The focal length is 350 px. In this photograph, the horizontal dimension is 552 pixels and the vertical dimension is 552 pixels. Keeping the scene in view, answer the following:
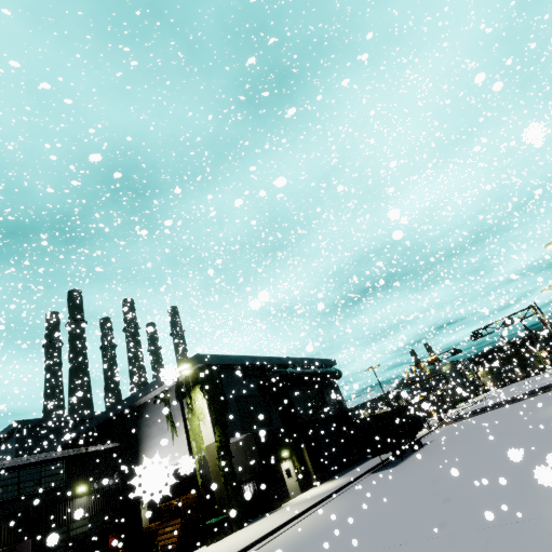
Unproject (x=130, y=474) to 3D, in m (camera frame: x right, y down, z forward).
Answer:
(-11.52, 15.55, 27.06)

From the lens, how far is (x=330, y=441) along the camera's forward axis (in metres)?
34.4

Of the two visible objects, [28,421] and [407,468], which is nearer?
[407,468]

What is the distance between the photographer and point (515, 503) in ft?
32.1

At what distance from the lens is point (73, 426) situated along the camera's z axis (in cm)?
4453

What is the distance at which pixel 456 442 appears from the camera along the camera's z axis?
2668 centimetres

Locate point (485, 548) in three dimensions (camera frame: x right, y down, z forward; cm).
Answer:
(449, 587, 779)

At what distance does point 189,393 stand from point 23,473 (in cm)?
1106

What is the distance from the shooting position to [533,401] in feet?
120

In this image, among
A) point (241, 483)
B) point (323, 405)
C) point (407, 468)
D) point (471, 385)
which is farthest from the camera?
point (471, 385)

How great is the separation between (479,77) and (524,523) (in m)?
9.67

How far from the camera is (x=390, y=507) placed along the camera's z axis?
14384 millimetres

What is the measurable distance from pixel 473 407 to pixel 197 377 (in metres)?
60.4

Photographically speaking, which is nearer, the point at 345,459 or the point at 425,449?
the point at 425,449

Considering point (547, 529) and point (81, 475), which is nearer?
point (547, 529)

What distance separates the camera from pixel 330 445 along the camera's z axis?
112 ft

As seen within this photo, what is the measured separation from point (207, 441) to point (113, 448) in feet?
30.5

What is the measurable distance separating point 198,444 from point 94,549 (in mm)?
9088

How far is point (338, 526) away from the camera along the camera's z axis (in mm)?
14296

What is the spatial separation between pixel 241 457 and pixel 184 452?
4510mm

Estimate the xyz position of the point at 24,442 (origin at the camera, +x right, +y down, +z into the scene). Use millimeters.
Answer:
(-29030, 19091, 39131)

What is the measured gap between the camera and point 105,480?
10670mm

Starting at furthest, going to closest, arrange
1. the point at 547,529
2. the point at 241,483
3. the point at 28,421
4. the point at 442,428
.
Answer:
1. the point at 442,428
2. the point at 28,421
3. the point at 241,483
4. the point at 547,529
